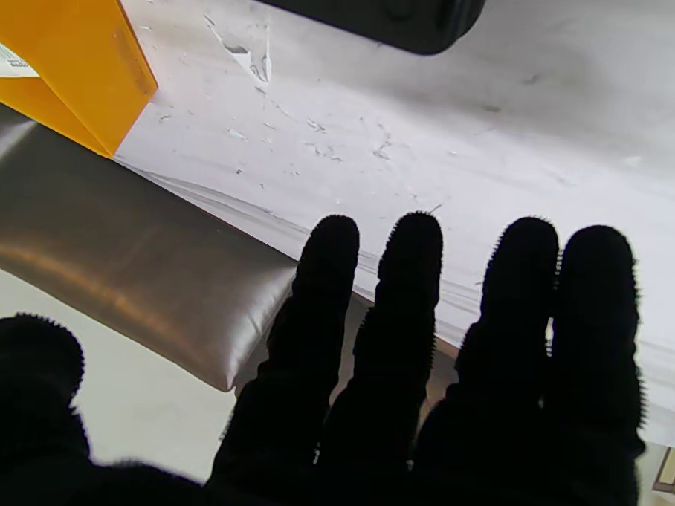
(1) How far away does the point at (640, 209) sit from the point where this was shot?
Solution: 17.9 centimetres
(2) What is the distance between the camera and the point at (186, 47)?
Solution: 23.1 centimetres
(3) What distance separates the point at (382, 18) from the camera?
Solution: 12.8 centimetres
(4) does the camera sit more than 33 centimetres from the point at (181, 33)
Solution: no
